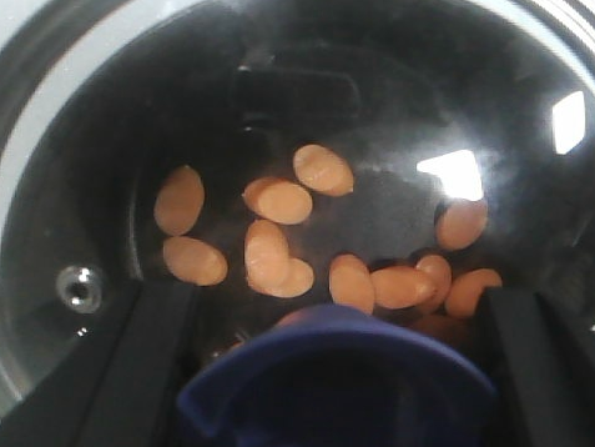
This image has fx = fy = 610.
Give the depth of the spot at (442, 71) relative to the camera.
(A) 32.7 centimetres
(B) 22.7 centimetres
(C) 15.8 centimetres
B
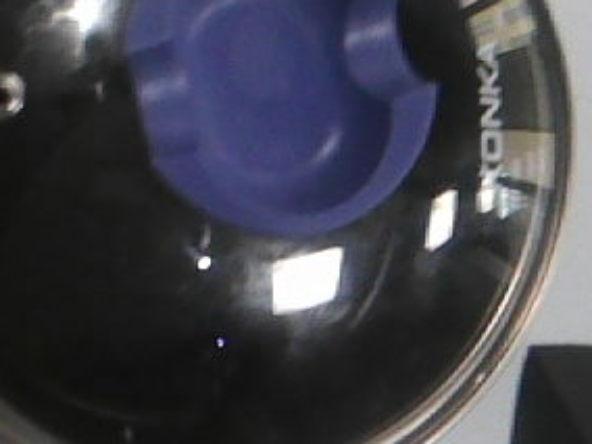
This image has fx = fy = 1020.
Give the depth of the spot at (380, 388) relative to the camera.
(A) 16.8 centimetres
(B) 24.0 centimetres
B
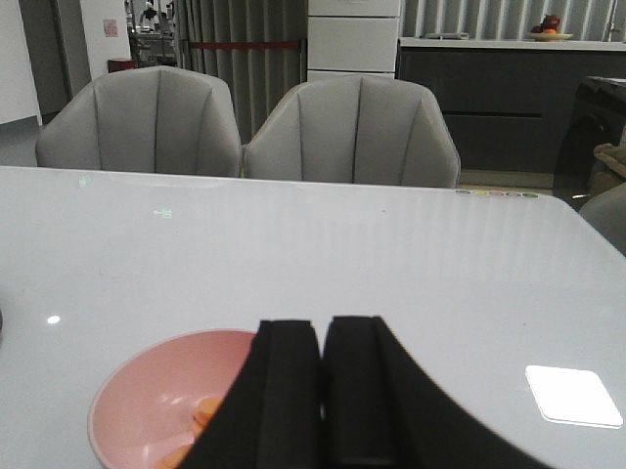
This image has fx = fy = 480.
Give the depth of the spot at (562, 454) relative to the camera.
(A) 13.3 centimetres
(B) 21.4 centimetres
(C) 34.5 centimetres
C
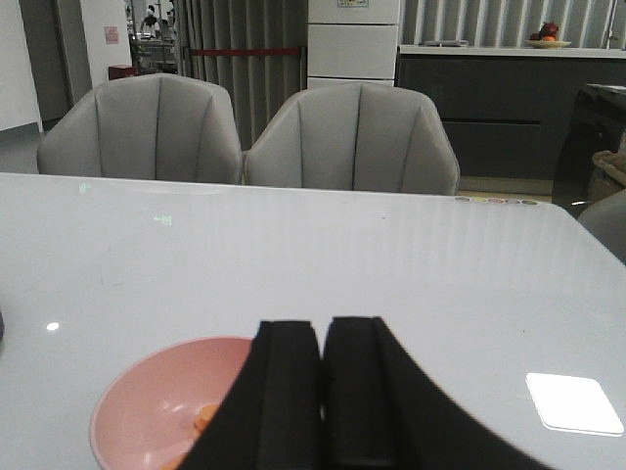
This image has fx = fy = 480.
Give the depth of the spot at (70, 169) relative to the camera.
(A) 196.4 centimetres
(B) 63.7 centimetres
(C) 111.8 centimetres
C
